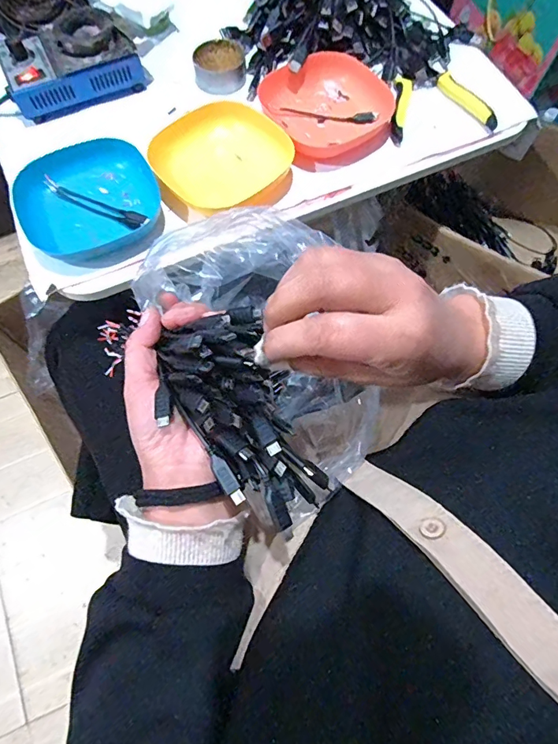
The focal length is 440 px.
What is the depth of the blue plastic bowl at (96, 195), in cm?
45.7
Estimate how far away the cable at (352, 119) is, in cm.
51.4
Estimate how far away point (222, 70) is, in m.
0.525
